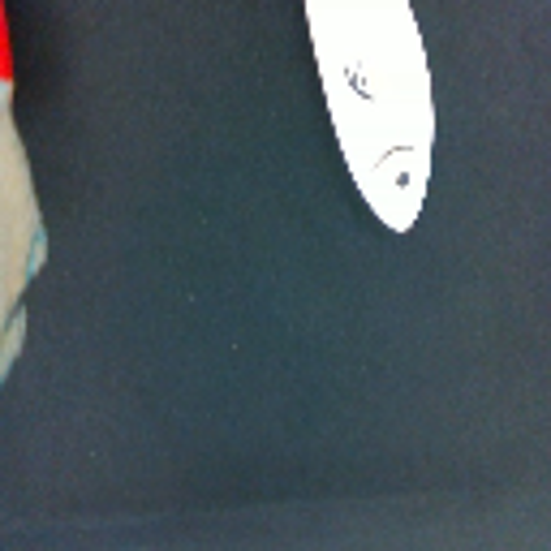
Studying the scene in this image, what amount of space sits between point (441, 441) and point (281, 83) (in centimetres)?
12.3

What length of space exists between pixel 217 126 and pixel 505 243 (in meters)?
0.102

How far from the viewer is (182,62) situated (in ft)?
0.538

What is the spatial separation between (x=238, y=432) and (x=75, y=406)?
0.215ft

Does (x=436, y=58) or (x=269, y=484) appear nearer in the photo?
(x=436, y=58)

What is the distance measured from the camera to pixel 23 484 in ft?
0.733

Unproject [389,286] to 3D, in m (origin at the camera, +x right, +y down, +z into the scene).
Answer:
(0.041, 0.002, 0.188)

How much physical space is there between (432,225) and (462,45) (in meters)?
0.044

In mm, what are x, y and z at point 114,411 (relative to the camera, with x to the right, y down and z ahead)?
(-64, 39, 211)

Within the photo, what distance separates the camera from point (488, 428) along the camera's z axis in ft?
0.681

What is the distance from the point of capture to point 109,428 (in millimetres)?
214

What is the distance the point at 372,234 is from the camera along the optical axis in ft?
0.595

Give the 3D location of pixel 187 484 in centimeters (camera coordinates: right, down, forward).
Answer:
(-3.7, 6.4, 22.2)

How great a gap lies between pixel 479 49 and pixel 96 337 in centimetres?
15.2

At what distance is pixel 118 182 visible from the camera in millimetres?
179

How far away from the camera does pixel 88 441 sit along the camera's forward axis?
21.6 cm

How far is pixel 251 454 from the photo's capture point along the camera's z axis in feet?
0.706

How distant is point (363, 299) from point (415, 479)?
68 millimetres

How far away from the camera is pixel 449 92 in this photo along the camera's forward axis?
6.43 inches
